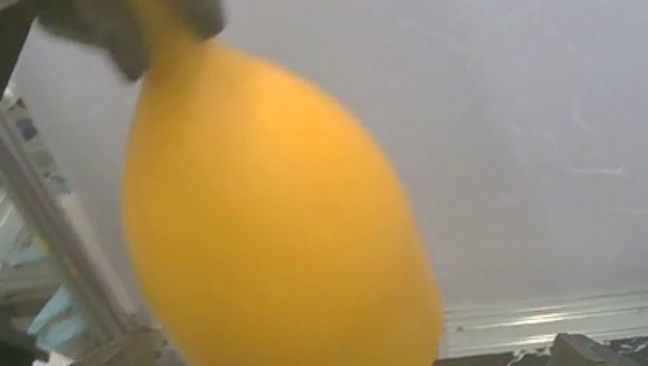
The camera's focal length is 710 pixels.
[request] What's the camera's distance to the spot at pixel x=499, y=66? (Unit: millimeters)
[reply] It's 659 mm away.
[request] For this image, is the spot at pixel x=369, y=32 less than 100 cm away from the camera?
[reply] yes
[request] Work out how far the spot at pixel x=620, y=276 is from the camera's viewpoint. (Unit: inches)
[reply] Somewhere near 31.5 in.
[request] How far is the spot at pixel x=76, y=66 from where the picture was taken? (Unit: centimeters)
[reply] It's about 67.0 cm away.
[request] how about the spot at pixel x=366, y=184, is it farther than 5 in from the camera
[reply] yes
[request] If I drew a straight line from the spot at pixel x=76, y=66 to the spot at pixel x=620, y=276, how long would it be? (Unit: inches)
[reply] ~24.4 in
